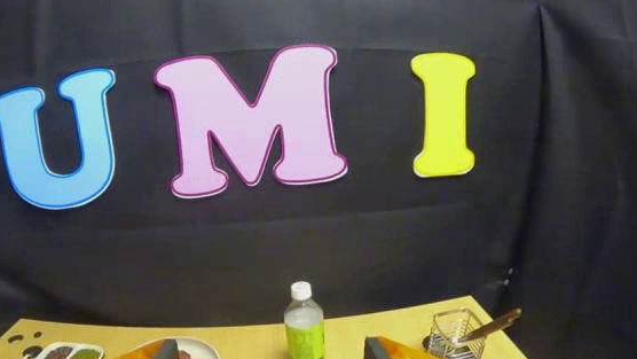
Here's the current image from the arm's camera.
Let me check the distance from the point at (371, 281) to the point at (44, 294). Report lengths in centimeters. Number only.

84.5

How far into the scene is the point at (104, 197), counting from the camera? Report lengths in centimeters. Number only.

71.8

Answer this for the image: the point at (61, 142) closer to the camera than the point at (450, 215)? (Y/N)

Y

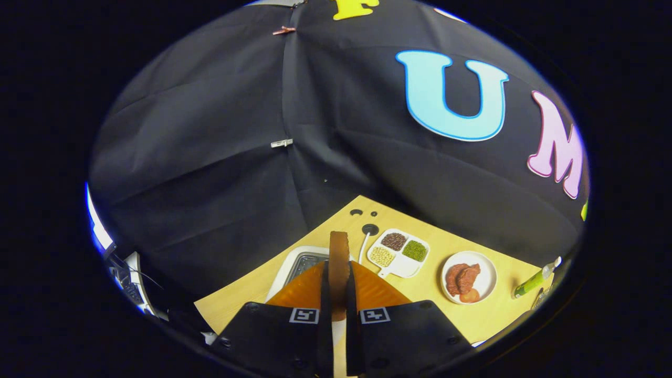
Let me check the distance from the white plate at (469, 276) to the point at (397, 187). Report lengths in centimeters. Number only.

44.4

How far into the scene is the white plate at (469, 276), counting from the camera? Report lengths in centimeters. Number only.

31.7

Answer this for the image: the point at (481, 186) closer to the camera than the point at (271, 252)? (Y/N)

Y

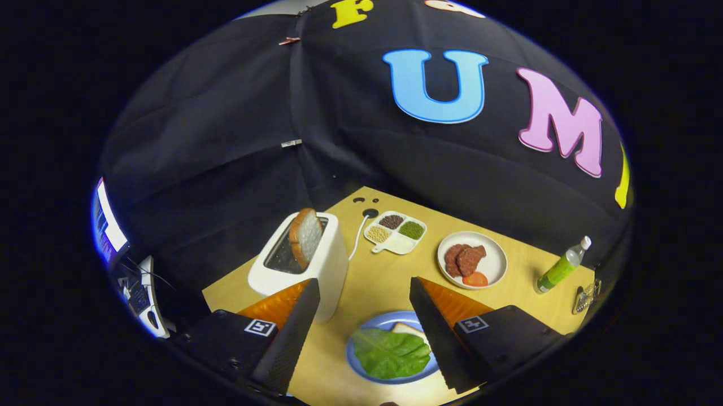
Let me check the distance from the white plate at (496, 265) to the point at (314, 78). Report lengths in centimeters. Number only.

108.6

How far into the scene is the point at (264, 319), counting from the camera? Report lengths in centimeters. Number only.

7.4

Answer this for the image: the light wood table at (384, 276) closer to the camera than the brown-crusted slice at (305, 235)? (Y/N)

N

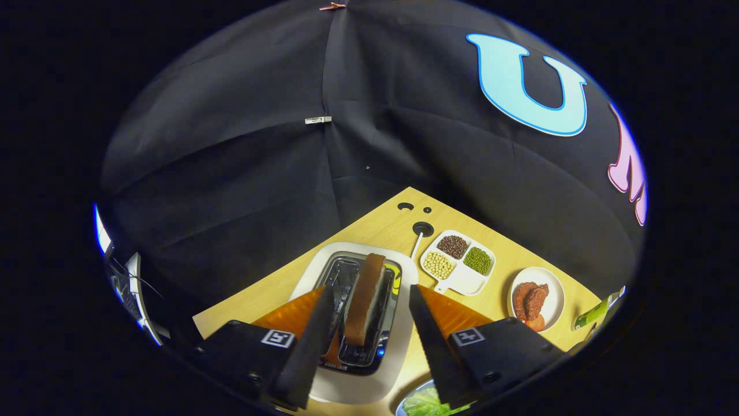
Let me check the distance from the wooden table at (381, 228) to the toaster at (398, 352). Report lengths in centimeters. Number only.

35.6

How far into the scene is the toaster at (398, 352), counting from the camera? Report lengths in centimeters. Number only.

12.0

Answer this for the image: the wooden table at (381, 228) closer to the camera than the point at (384, 169)? (Y/N)

Y

